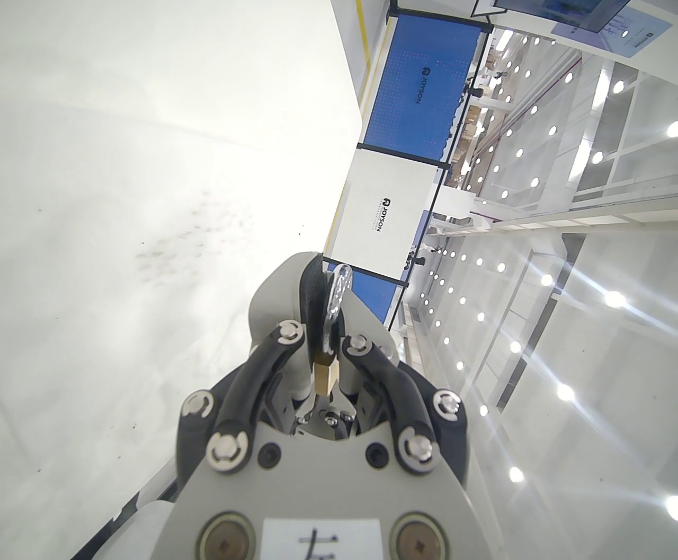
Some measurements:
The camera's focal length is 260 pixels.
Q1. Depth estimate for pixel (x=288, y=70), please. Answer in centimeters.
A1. Roughly 25.2 centimeters from the viewpoint.

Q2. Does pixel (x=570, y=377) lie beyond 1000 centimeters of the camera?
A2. no

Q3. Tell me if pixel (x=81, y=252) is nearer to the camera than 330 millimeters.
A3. yes

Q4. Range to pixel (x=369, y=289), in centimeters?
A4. It's 325.2 centimeters away.

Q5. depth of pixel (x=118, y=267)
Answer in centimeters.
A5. It's about 15.8 centimeters away.

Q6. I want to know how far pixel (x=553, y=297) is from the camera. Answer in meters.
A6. 7.356 meters, roughly.

